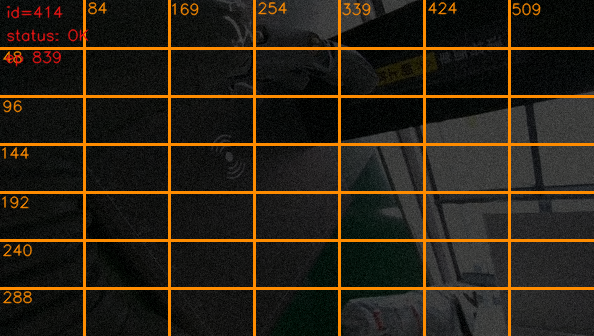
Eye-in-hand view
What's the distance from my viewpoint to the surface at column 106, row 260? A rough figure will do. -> It's roughly 266mm from the lens.
